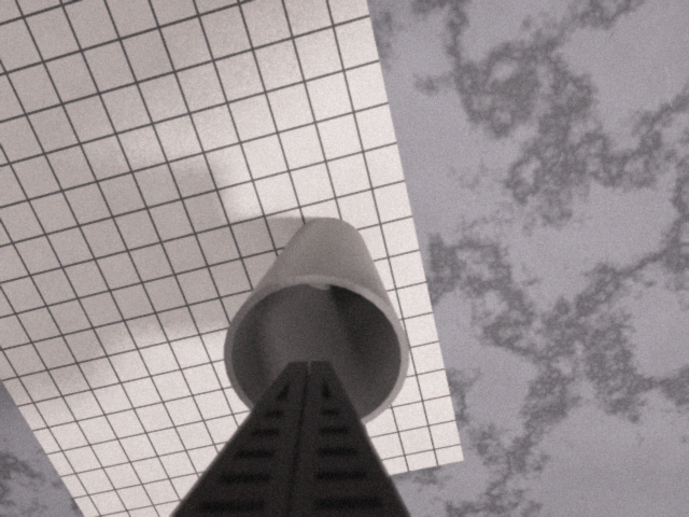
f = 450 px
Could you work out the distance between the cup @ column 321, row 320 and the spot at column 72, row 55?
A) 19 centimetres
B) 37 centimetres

A

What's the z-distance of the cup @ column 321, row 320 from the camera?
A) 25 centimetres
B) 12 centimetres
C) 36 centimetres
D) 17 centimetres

A

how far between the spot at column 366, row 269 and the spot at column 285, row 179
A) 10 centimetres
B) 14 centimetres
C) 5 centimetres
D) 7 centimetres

A

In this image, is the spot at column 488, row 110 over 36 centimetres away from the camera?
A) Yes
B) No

B

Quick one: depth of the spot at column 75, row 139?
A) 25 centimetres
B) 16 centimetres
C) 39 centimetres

A

